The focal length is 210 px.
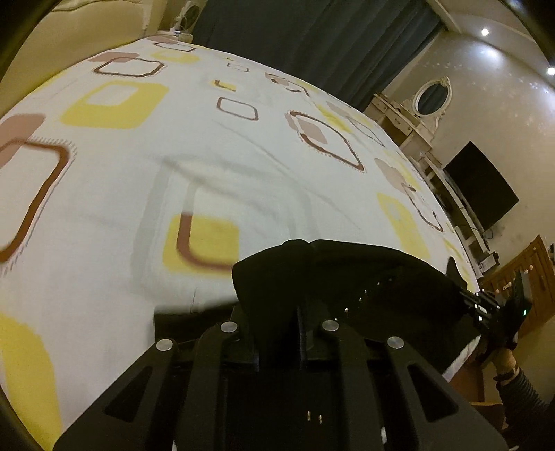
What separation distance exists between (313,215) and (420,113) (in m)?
3.195

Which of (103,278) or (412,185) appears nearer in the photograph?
(103,278)

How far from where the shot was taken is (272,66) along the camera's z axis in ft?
6.808

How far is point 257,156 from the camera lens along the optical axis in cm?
37.2

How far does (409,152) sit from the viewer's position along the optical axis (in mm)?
2060

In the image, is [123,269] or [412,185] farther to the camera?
[412,185]

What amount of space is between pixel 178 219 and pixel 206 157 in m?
0.131

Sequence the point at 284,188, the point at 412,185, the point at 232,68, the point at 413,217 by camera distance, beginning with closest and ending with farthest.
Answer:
the point at 284,188
the point at 413,217
the point at 232,68
the point at 412,185

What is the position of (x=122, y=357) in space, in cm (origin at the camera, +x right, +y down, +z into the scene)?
(-13.4, 10.7, 12.1)

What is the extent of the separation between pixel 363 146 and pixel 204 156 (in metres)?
0.694

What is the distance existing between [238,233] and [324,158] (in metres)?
0.349

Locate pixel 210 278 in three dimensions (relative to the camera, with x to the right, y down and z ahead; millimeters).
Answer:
(-71, 48, 209)

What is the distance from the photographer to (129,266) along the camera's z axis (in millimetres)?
170

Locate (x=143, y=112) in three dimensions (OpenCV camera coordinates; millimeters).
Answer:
(-267, -234, 304)

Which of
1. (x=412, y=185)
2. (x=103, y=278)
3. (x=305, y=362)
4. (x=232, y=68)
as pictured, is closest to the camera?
(x=305, y=362)

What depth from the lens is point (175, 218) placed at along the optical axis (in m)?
0.229

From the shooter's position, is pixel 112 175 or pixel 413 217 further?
pixel 413 217

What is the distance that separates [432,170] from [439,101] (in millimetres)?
1565

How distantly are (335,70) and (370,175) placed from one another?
260.9 centimetres

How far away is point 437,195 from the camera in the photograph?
5.718ft

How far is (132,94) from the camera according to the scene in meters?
0.320

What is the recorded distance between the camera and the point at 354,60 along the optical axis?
6.740 ft

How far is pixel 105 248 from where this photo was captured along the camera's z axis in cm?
16.4
